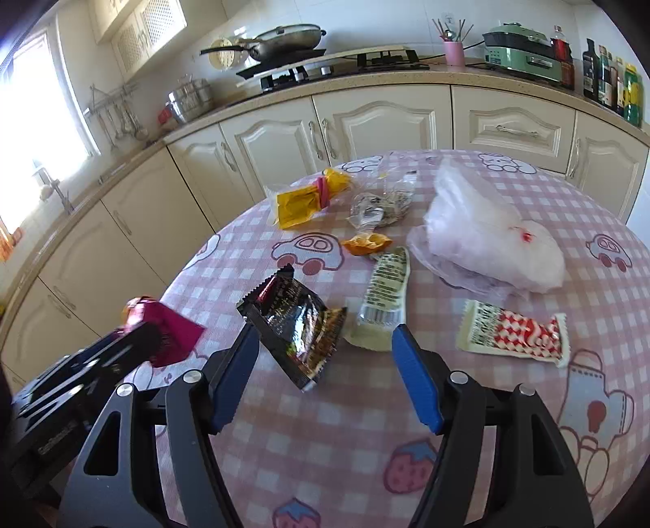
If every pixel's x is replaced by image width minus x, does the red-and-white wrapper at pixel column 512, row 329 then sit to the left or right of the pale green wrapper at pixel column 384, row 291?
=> left
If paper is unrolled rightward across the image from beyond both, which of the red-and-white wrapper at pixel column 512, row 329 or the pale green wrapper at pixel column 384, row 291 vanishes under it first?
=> the pale green wrapper
